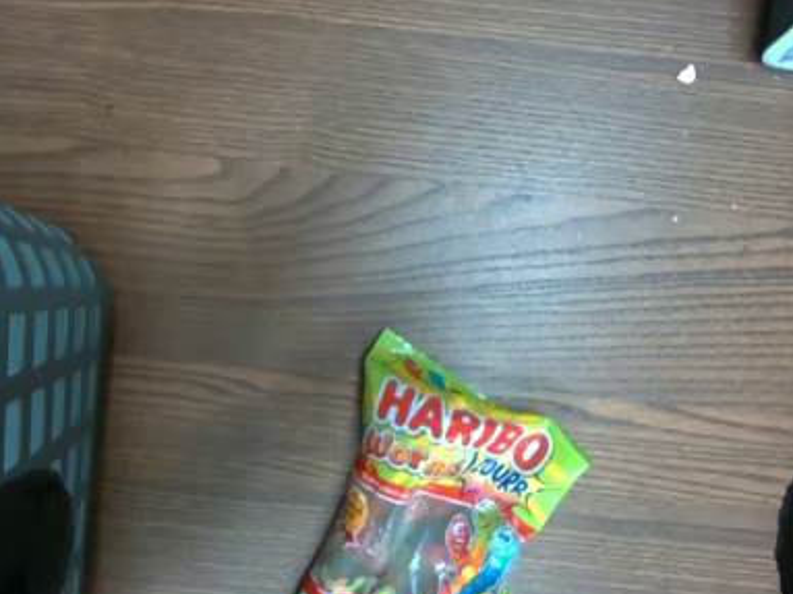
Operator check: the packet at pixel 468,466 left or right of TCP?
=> right
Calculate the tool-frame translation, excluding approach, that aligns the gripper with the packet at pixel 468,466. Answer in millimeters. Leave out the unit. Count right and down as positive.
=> [29, 190]
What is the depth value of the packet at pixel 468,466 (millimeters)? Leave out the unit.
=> 375
